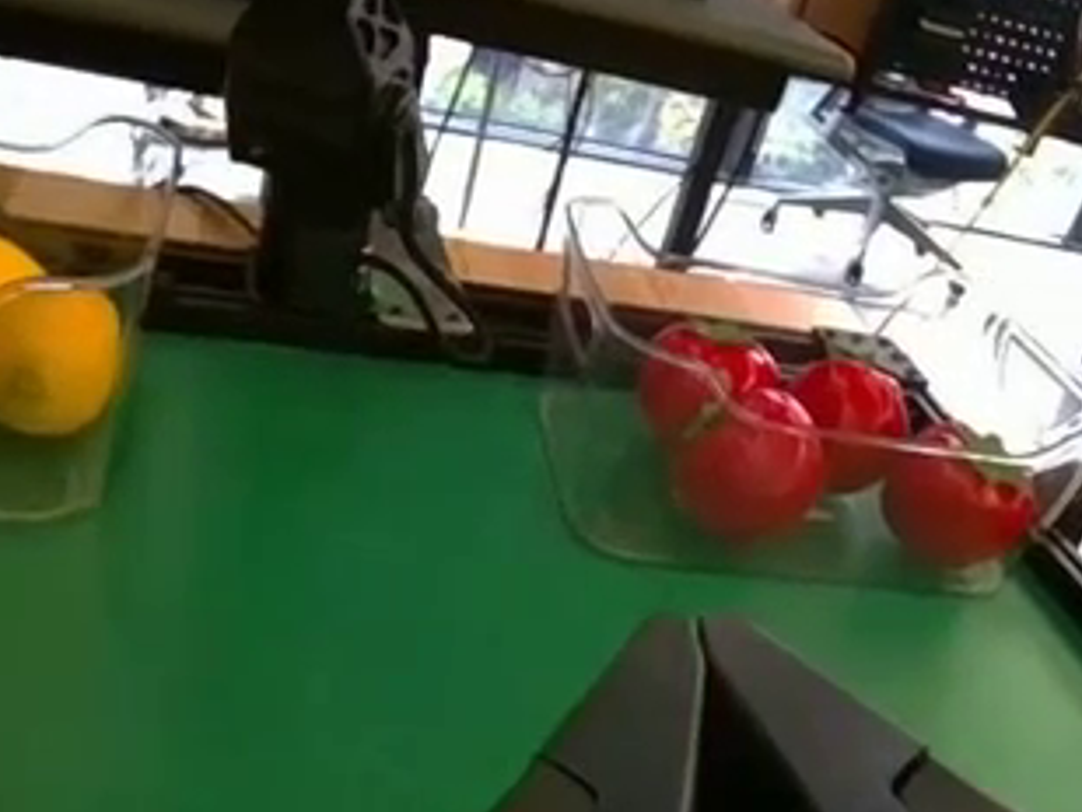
(1) What would you say the width of the small bright red tomato-like fruit @ [751, 463] is in mm?
Solution: about 67 mm
